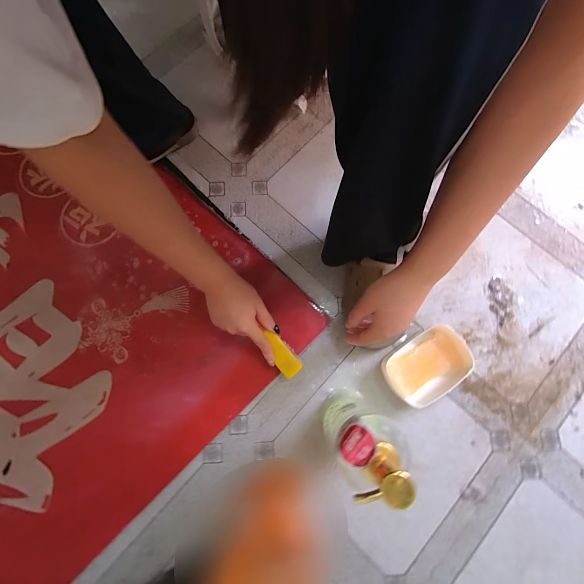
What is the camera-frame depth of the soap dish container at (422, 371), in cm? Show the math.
Opposite edges: (393, 392), (465, 341)
Actual size across the line of sight ≈ 13.3 cm
Size in pixels = sqrt((465 - 393)^2 + (392 - 341)^2) = 88 px
Focal length ≈ 270 px
Depth = focal length * actual size / size in pixels = 270 * 13.3 / 88 = 40.8 cm
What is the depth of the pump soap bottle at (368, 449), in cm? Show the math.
Opposite edges: (343, 389), (398, 510)
Actual size across the line of sight ≈ 15.0 cm
Size in pixels = sqrt((398 - 343)^2 + (510 - 389)^2) = 133 px
Depth = focal length * actual size / size in pixels = 270 * 15.0 / 133 = 30.5 cm
